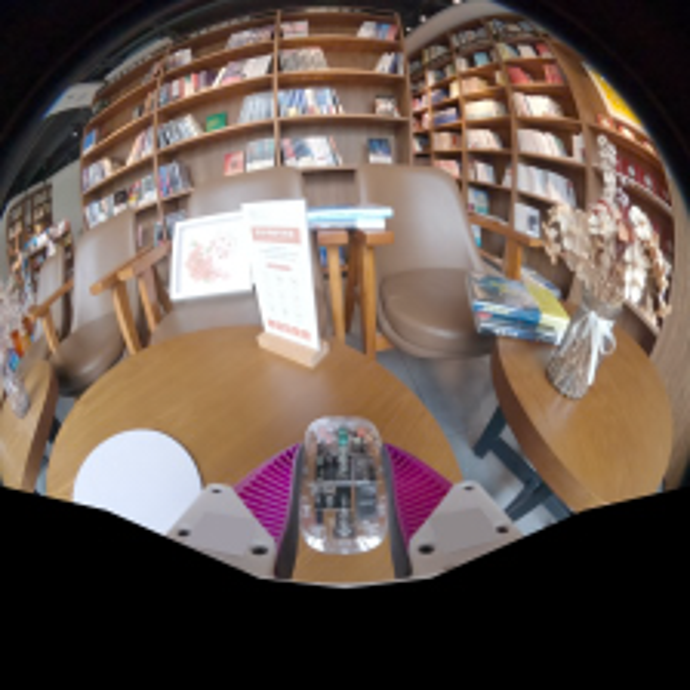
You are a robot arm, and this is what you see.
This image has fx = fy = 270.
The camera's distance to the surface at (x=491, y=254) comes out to 97.2in.
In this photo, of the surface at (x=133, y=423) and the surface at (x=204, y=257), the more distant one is the surface at (x=204, y=257).
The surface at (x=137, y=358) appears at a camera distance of 15.5in.
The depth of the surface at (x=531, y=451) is 10.6in.
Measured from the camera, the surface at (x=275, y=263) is 12.9in away.
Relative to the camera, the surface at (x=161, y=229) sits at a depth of 59.7in.
